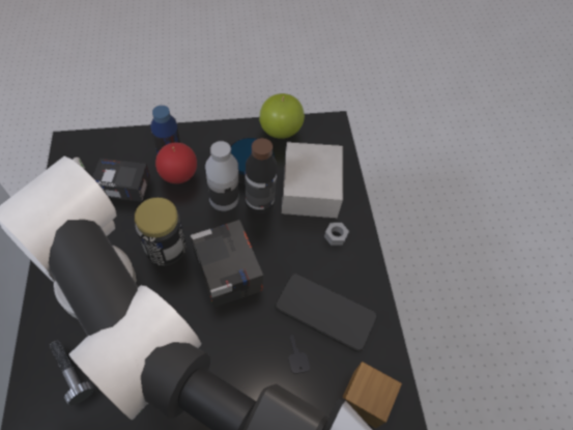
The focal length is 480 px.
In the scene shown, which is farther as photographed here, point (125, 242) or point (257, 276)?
point (125, 242)

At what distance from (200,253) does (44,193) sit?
270 millimetres

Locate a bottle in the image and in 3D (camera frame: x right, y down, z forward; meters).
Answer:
(260, 177), at (-0.041, -0.057, 0.728)

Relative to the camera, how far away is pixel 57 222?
477 millimetres

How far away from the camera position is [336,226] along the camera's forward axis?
2.612ft

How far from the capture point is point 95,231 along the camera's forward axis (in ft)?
1.64

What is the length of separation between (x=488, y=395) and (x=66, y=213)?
1206 mm

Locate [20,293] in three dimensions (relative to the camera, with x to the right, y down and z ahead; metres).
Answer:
(-0.643, 0.191, 1.075)

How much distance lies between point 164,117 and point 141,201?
15.1 centimetres

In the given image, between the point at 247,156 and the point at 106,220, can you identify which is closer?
the point at 106,220

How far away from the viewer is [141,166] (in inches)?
31.65

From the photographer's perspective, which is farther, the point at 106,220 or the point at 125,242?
the point at 125,242

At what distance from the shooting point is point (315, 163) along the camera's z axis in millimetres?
810

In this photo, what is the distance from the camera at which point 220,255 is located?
702 millimetres

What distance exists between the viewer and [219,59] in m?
1.92

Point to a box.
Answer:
[227,263]

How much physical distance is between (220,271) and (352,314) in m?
0.21

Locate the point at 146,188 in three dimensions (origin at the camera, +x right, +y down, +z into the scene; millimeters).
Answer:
(-250, -48, 826)

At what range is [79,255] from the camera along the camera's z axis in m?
0.47
